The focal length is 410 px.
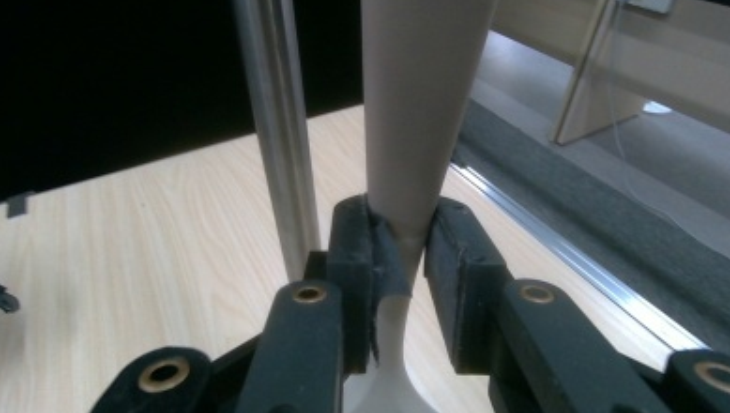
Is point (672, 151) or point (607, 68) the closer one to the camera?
point (607, 68)

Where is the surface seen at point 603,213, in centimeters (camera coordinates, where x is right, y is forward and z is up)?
(85.0, 145.9, -2.3)

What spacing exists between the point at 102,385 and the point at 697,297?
1.48m

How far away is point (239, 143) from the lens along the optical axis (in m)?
0.62

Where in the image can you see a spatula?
(417, 96)

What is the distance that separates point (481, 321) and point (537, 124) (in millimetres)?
1988

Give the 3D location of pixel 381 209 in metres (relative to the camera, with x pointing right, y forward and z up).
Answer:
(0.004, 0.093, -0.001)

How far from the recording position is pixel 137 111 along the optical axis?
636mm

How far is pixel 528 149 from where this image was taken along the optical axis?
5.681ft

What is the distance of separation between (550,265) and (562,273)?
1.4 cm

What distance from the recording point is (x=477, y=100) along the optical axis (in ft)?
6.68

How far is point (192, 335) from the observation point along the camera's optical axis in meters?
0.39

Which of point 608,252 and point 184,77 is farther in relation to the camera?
point 608,252

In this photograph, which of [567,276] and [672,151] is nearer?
[567,276]

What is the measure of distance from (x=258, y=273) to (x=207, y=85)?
0.38 meters

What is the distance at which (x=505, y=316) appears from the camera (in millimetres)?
70

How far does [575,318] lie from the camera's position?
65mm

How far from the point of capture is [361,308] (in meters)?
0.08
